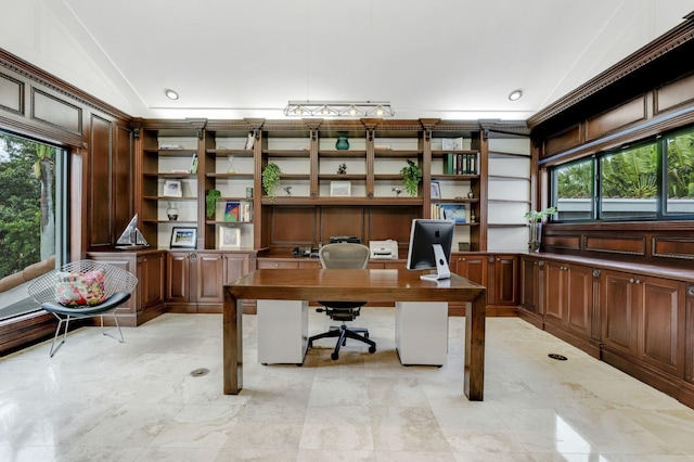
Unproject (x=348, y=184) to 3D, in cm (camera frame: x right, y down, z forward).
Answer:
(2, -67, 445)

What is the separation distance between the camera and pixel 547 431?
1.79 meters

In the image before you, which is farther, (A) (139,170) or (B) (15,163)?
(A) (139,170)

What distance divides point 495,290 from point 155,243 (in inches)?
192

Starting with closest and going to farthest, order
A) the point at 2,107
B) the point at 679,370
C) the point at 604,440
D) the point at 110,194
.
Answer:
the point at 604,440 < the point at 679,370 < the point at 2,107 < the point at 110,194

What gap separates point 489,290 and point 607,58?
111 inches

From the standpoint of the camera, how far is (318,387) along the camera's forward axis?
2.25m

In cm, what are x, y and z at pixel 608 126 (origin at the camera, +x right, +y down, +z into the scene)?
(276, -110, 326)

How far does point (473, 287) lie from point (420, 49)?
9.23 feet

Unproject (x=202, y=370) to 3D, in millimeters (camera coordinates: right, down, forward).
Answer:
(-1186, 1142, 2527)

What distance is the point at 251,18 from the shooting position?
10.5 ft

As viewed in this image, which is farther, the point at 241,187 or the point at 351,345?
the point at 241,187

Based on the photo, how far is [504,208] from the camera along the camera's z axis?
179 inches

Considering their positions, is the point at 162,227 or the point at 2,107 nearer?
the point at 2,107

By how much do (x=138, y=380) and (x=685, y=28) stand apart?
480cm

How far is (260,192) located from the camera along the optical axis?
4336 mm

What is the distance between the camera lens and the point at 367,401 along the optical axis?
81.4 inches

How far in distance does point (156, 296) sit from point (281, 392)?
275cm

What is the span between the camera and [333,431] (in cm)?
177

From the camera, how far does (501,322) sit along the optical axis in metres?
3.90

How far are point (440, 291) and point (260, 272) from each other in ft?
4.96

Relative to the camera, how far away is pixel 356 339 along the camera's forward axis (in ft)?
9.87

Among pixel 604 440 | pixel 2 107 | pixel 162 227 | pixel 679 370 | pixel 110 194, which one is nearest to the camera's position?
pixel 604 440
